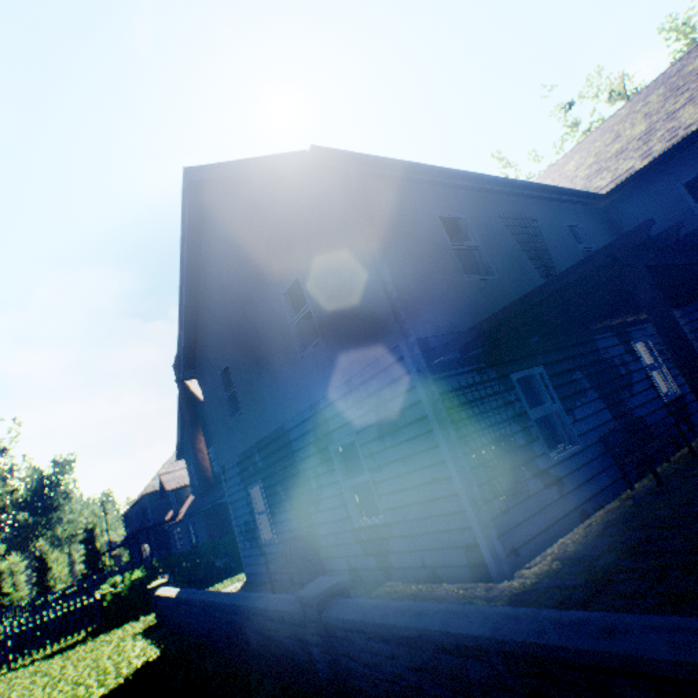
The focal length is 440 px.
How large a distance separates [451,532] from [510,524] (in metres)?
0.84

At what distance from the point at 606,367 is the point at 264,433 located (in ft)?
26.9

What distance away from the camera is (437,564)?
6.88 metres

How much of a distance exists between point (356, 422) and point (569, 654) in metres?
5.84

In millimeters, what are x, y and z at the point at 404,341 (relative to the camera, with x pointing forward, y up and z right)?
(6791, 136, 847)

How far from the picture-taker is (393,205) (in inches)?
319

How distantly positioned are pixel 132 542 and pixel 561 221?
5705 centimetres

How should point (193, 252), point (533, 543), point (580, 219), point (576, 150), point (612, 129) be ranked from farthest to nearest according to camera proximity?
point (576, 150) > point (612, 129) > point (193, 252) > point (580, 219) > point (533, 543)

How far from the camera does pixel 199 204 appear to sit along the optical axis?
12969 millimetres

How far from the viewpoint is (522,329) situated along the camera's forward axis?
7226 mm

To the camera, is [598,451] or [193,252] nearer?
[598,451]

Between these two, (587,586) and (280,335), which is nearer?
(587,586)

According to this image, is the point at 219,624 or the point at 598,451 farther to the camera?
the point at 598,451

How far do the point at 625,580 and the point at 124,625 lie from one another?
15149mm

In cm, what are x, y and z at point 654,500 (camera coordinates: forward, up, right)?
(694, -233, 472)

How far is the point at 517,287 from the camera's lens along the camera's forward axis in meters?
9.11

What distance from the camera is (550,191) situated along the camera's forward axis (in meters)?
11.2

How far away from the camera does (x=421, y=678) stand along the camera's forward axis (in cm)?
343

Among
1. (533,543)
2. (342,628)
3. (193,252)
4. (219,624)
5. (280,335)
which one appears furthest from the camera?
(193,252)

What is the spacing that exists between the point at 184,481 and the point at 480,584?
3518 cm

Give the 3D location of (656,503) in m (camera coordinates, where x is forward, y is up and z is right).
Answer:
(6.78, -2.32, 4.63)

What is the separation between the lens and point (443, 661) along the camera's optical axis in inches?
126

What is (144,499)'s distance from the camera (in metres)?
45.4
